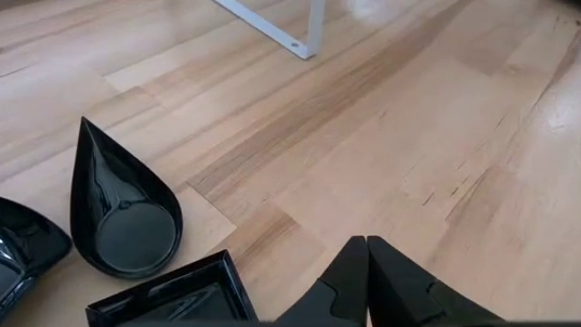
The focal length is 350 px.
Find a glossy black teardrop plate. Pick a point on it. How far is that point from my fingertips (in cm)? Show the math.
Where the fingertips would meet: at (368, 255), depth ~ 11.0 cm
Glossy black teardrop plate: at (124, 205), depth ~ 18.8 cm
Forward = object depth - fingertip depth = 18.8 - 11.0 = 7.8 cm
Right of the fingertips ~ -12.4 cm
Down from the fingertips ~ -1.3 cm
Straight-line distance = sqrt(forward**2 + right**2 + down**2) = sqrt(7.8**2 + (-12.4)**2 + (-1.3)**2) = 14.7 cm
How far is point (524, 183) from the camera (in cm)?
25.6
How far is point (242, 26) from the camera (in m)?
0.317
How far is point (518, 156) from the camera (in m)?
0.273
